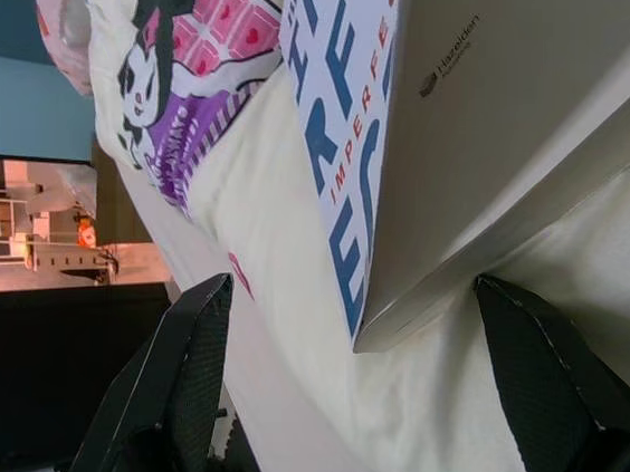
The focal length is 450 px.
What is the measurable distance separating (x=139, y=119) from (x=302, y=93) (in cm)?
23.9

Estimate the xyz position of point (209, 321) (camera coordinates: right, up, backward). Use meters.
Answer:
(-0.021, -0.017, -0.091)

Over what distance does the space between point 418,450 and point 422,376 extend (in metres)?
0.021

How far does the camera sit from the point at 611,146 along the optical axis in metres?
0.082

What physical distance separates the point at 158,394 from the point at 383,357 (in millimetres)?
88

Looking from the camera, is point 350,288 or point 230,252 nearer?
point 350,288

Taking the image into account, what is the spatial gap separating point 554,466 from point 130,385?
73 millimetres

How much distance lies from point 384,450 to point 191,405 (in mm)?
85

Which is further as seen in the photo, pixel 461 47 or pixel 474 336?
pixel 474 336

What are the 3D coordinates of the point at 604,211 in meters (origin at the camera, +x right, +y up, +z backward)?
(0.059, 0.005, -0.092)

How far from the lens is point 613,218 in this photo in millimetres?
91

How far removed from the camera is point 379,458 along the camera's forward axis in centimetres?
14.2

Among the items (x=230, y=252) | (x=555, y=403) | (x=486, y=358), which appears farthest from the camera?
(x=230, y=252)

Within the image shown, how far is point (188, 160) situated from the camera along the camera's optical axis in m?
0.321

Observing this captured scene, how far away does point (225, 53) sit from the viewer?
28.0 centimetres

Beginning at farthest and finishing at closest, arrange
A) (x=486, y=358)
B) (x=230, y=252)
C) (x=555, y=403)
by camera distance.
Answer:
(x=230, y=252) → (x=486, y=358) → (x=555, y=403)

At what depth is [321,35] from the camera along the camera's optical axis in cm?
16.0

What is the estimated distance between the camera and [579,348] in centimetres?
7.7

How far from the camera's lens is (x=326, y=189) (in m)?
0.148

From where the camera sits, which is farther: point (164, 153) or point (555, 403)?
point (164, 153)

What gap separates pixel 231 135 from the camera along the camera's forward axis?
283mm

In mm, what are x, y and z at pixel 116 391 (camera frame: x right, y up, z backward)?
(-31, -24, -71)

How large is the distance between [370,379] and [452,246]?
0.066m
